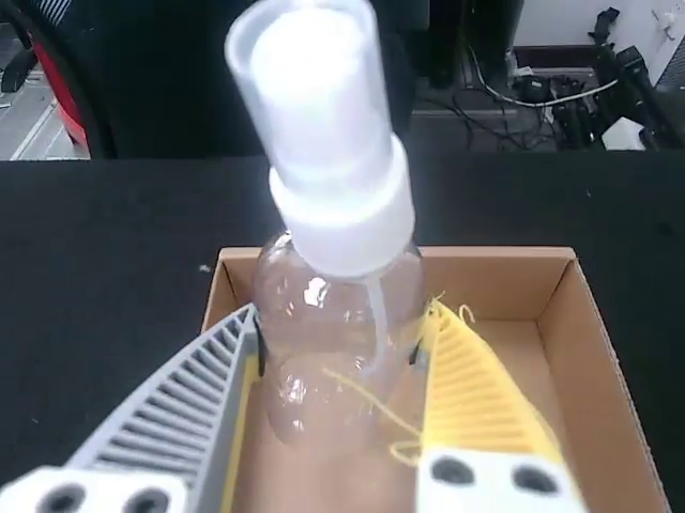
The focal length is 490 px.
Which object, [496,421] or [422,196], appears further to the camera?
[422,196]

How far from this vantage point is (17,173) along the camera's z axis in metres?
0.340

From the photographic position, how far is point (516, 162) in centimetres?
30.7

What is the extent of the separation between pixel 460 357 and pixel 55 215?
29.0 centimetres

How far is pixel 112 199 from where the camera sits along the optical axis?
1.033ft

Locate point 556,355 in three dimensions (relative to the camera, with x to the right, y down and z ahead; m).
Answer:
(0.102, 0.048, 0.220)

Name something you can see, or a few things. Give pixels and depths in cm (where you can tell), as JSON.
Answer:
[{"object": "capped bottle", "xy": [311, 386]}, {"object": "box", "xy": [503, 258], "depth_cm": 21.4}]

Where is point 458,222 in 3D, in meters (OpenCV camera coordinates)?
(0.074, -0.015, 0.279)

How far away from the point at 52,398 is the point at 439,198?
0.755 feet

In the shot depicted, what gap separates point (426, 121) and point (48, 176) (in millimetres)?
1404

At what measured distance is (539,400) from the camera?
215 millimetres

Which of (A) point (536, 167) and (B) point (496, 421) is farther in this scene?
(A) point (536, 167)

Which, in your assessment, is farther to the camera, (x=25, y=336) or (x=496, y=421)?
(x=25, y=336)

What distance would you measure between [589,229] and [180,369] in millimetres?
243

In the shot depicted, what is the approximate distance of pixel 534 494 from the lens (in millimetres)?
73

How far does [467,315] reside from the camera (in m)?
0.241

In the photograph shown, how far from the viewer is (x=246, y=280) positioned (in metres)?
0.217

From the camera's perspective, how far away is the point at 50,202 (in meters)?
0.318
